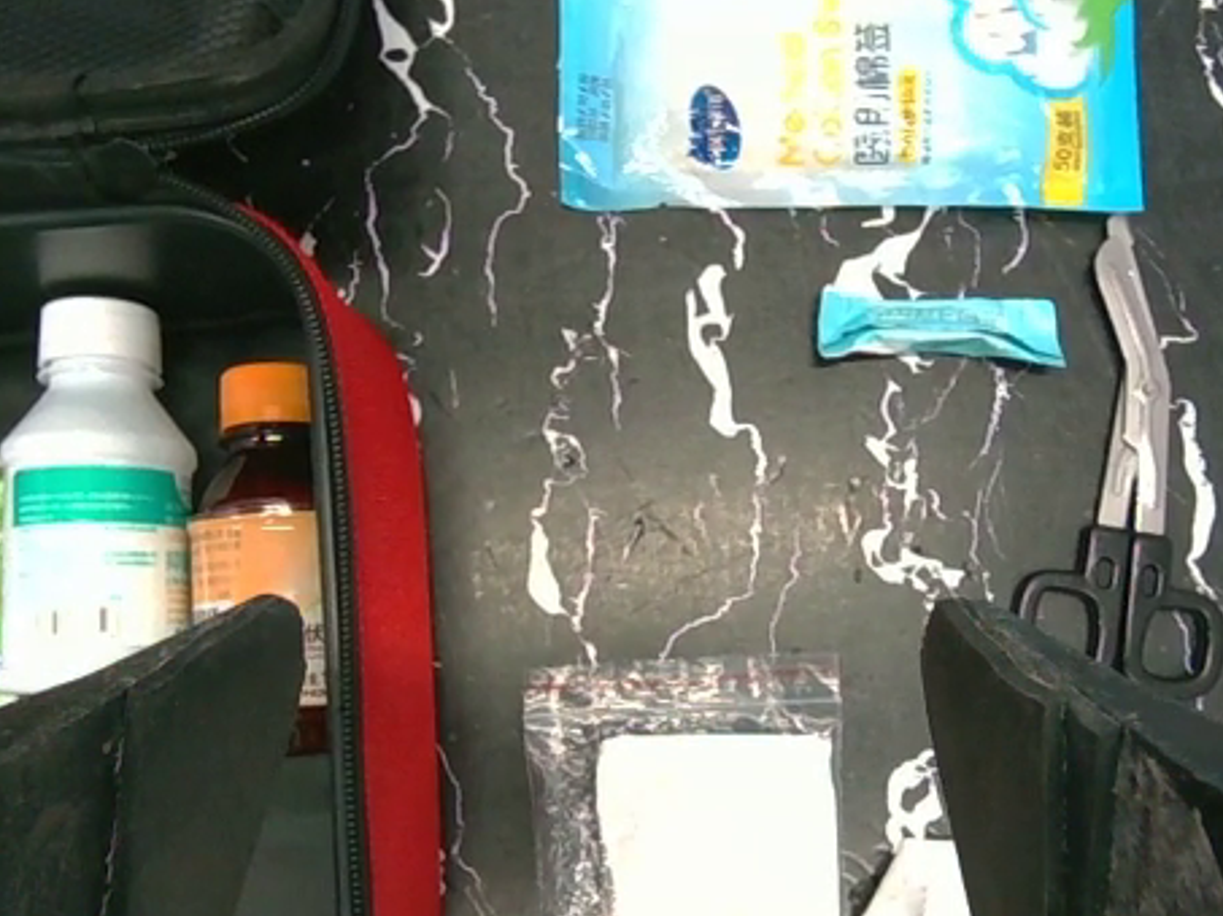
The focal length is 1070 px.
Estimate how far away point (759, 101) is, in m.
0.316
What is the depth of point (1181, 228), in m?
0.329
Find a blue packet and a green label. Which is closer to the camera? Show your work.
Blue packet: at (749, 66), depth ~ 31.7 cm
Green label: at (117, 498), depth ~ 25.9 cm
Comparison: 25.9 < 31.7
Closer to the camera: green label
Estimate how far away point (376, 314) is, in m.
0.316
